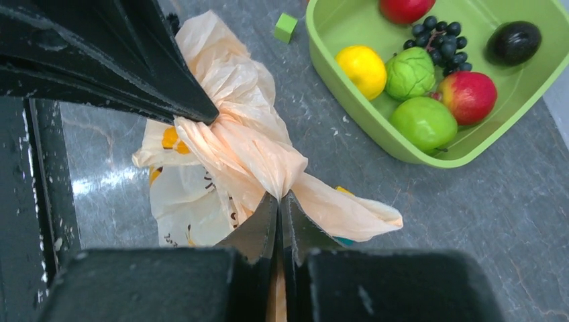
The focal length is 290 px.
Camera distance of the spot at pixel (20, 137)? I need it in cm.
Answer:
33.1 cm
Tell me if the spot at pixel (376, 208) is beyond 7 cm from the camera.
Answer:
yep
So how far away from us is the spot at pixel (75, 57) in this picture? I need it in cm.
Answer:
10.4 cm
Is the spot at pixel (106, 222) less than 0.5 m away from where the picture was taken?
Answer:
yep
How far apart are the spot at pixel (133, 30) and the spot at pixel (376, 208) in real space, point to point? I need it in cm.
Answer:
15.8 cm
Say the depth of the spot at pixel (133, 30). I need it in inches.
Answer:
5.0 in
